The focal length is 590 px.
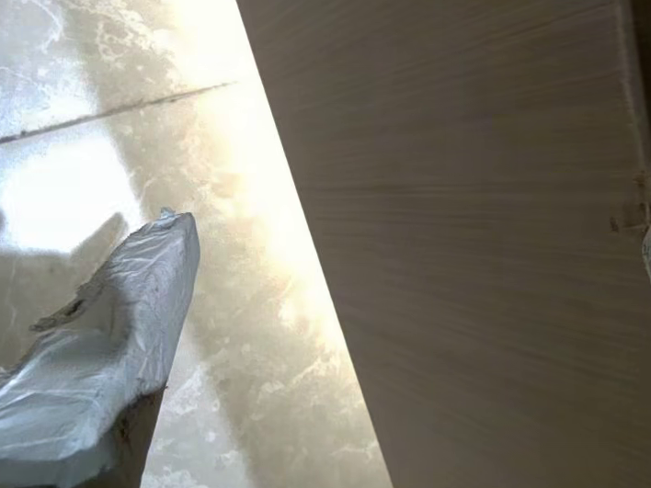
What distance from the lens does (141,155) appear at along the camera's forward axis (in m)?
0.56

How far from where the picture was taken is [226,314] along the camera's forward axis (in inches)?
23.63

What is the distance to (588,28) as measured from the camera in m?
0.17

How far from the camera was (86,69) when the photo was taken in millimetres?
536

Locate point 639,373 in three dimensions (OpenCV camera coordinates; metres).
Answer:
(0.102, 0.042, 0.184)

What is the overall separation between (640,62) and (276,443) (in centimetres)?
55.6

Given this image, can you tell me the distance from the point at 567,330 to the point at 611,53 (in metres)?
0.10

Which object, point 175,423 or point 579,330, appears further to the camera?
point 175,423

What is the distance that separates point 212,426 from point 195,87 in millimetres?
330

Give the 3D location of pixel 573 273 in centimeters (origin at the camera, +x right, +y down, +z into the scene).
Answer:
(8.9, 1.1, 20.7)

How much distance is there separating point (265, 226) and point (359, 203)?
11.55 inches

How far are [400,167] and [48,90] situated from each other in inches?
14.63

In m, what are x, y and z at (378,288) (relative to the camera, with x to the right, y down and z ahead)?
(0.032, 0.026, 0.349)

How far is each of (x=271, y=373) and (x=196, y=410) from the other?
83mm

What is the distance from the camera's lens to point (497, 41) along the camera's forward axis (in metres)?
0.20

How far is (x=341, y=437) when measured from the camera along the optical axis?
66.7 cm

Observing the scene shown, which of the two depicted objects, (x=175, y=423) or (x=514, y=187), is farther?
(x=175, y=423)

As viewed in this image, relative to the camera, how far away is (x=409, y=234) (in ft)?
0.97

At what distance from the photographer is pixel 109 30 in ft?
1.78

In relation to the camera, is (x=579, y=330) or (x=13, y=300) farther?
(x=13, y=300)

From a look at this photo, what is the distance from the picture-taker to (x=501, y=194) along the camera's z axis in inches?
8.90
